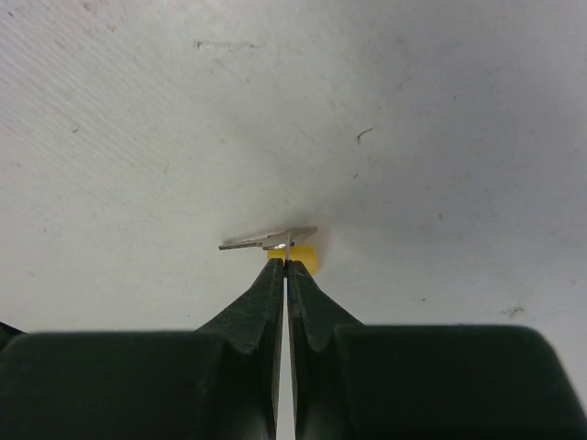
additional distance point x=73, y=166 beyond point x=476, y=129 (centimeters)	3.3
additional distance point x=228, y=238 beyond point x=127, y=68 (centimeters)	5.8
additional distance point x=400, y=183 beyond point x=191, y=69 (centimeters)	2.5
